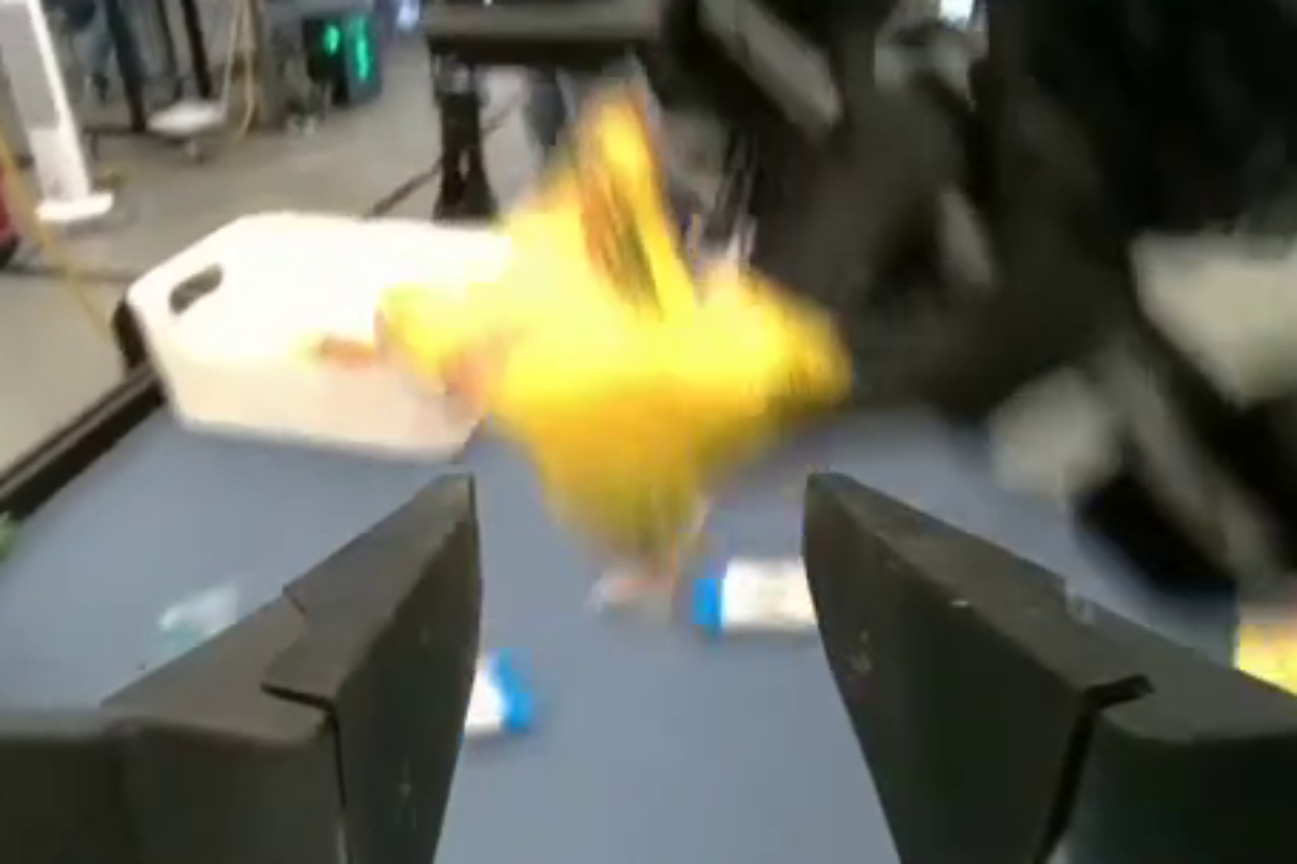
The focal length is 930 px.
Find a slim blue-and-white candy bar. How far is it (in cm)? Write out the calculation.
Position in the image: (503, 708)
Opposite edges: (498, 654), (498, 734)
Size in the image = 734 - 654 = 80 px
Physical size ≈ 2.9 cm
Distance = focal length · physical size / size in the image = 930 · 2.9 / 80 = 33.7 cm
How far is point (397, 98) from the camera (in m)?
4.88
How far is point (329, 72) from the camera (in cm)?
466.2
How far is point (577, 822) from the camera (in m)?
0.30
